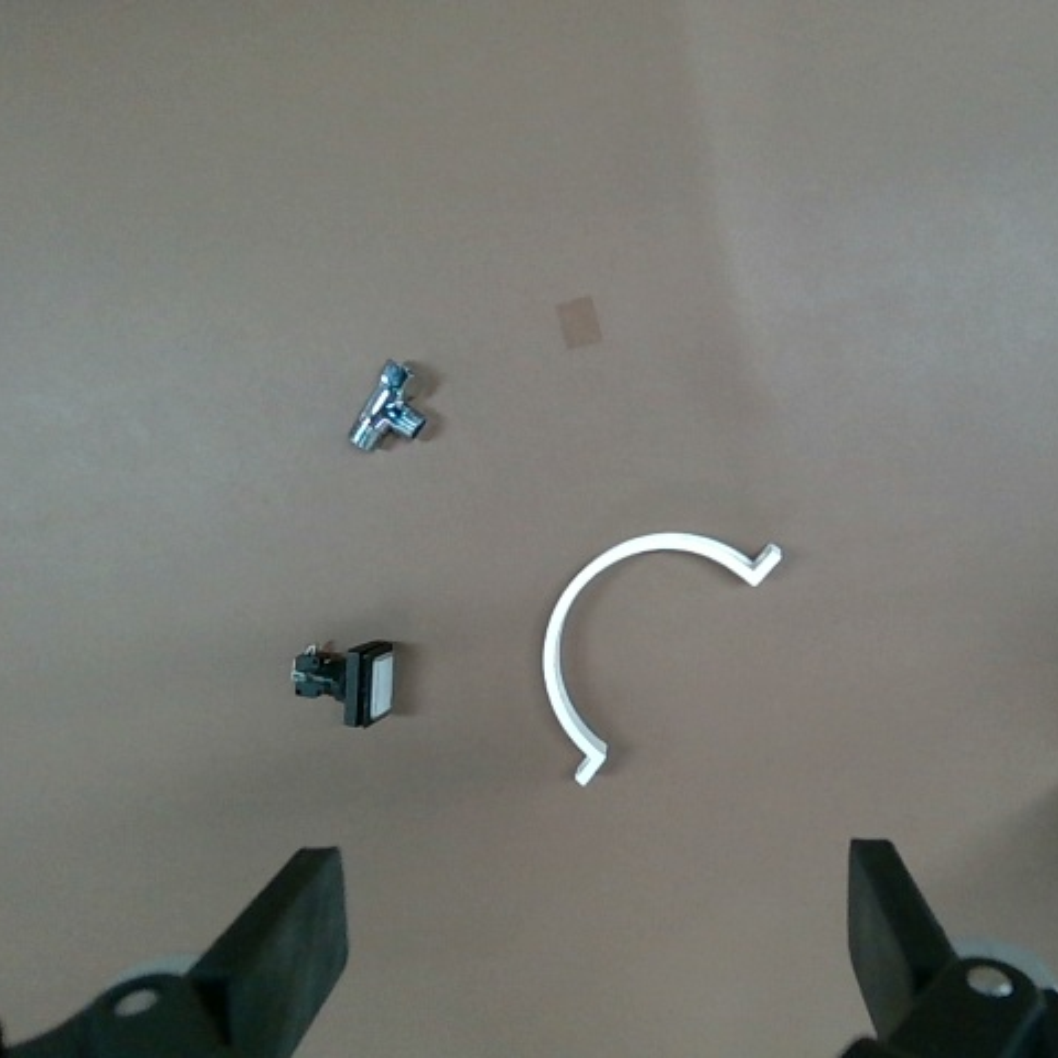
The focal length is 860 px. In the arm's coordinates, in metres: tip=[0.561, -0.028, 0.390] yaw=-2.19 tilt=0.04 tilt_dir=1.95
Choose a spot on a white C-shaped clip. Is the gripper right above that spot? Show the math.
White C-shaped clip: pixel (752, 571)
Spot straight below the gripper: (653, 559)
Error right in the picture: about 0.063 m
Error up in the picture: about -0.007 m
Picture right, in the arm's axes = (cos(yaw), sin(yaw)) = (cos(-2.19), sin(-2.19)) = (-0.580, -0.814)
Picture up, in the arm's axes = (-sin(yaw), cos(yaw)) = (0.814, -0.580)
Move = error right * picture right + error up * picture up = 0.063 * (-0.580, -0.814) + (-0.007) * (0.814, -0.580) = (-0.042, -0.047) m
Goal = tip + move = (0.561, -0.028) + (-0.042, -0.047) = (0.519, -0.075) m
Distance to move = sqrt((-0.042)^2 + (-0.047)^2) = 0.063 m
Lined up (within 0.02 m)? 0.063 >= 0.02, so no
